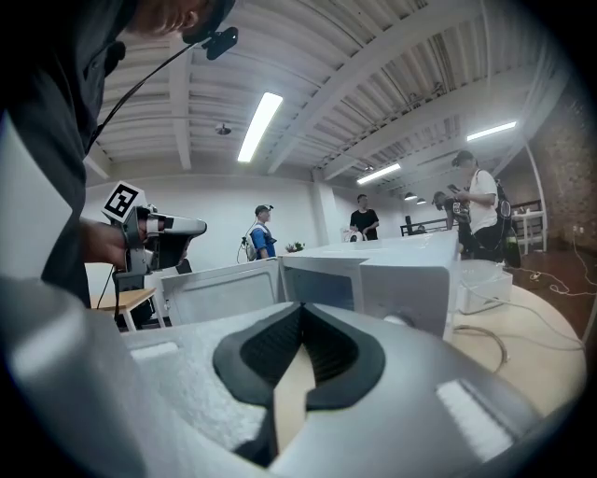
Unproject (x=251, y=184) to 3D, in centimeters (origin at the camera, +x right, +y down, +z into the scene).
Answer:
(-107.9, -110.1, 278.9)

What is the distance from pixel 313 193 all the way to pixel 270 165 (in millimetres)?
1385

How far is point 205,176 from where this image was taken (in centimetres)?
228.9

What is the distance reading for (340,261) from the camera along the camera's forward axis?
0.215m

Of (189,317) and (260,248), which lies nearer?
(189,317)

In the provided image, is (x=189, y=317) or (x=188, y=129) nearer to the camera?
(x=189, y=317)

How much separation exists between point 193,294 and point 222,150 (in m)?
2.932

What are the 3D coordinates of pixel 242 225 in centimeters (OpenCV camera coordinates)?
(-118.5, -21.6, 263.9)

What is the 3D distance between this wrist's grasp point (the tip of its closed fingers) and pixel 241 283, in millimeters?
326

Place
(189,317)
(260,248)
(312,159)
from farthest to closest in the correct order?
(312,159) → (260,248) → (189,317)

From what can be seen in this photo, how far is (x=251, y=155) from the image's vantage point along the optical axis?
1807 mm

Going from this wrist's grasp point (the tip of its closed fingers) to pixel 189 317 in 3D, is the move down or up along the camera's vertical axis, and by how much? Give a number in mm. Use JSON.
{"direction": "down", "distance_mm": 162}

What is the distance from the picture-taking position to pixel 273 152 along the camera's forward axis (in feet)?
8.329

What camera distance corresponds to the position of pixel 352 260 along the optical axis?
7.68 inches

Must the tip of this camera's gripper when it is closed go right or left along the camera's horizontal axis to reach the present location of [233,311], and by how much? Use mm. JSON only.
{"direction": "left", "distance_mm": 191}

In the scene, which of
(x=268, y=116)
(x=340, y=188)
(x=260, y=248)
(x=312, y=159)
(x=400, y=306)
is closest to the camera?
(x=400, y=306)

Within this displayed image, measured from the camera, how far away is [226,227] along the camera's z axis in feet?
8.118

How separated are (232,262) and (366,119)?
11.791 ft

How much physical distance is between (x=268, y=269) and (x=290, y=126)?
8.048 feet

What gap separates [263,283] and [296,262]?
14.3 cm

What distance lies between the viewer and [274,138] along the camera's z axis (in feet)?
7.429

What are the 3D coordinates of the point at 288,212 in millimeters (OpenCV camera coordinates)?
(-318, -558, 3228)

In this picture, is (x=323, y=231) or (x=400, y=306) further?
(x=323, y=231)

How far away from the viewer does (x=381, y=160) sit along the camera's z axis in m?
3.432

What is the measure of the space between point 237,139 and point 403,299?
2926 mm

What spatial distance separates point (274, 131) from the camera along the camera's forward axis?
2013mm

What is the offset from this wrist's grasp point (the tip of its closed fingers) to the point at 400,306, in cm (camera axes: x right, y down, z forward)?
(10.3, 1.6, 0.7)
